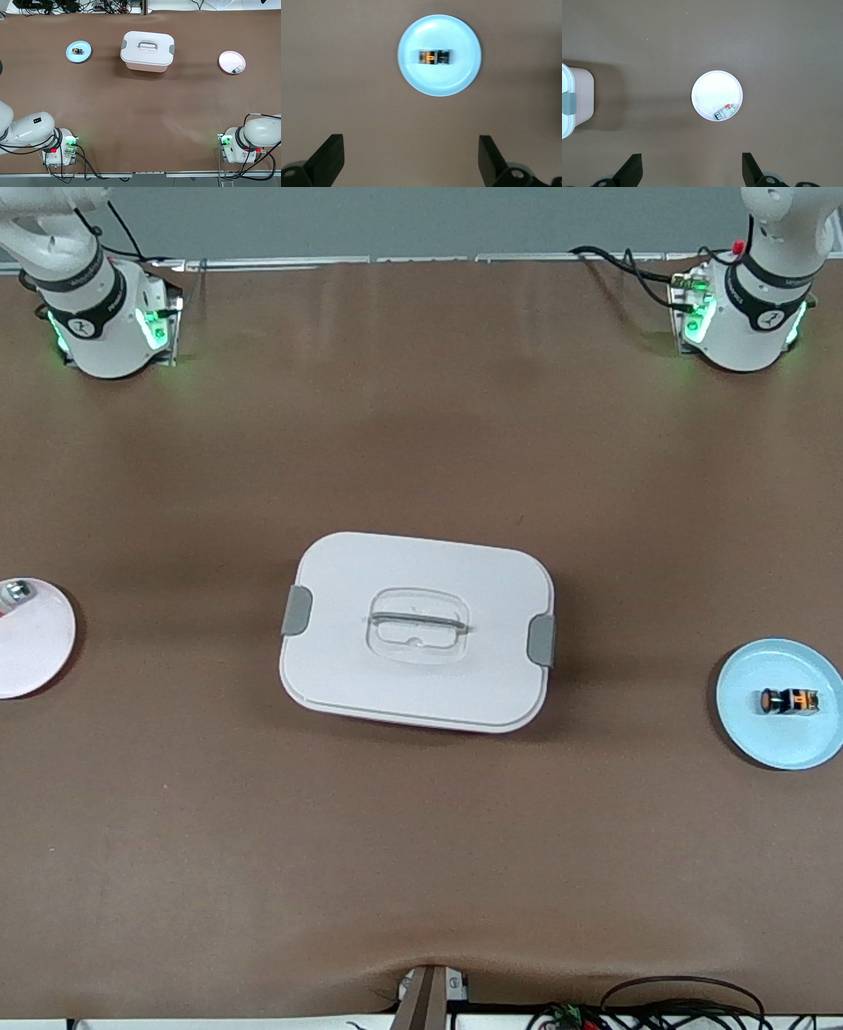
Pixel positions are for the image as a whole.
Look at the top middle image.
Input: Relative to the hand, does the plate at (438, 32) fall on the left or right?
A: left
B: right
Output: B: right
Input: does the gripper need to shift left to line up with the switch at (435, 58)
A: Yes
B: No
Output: B: No
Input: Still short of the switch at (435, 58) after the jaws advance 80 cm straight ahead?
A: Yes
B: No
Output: B: No
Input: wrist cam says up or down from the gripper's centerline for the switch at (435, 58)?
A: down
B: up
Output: B: up
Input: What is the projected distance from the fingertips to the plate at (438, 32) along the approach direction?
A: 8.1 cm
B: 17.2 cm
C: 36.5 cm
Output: C: 36.5 cm
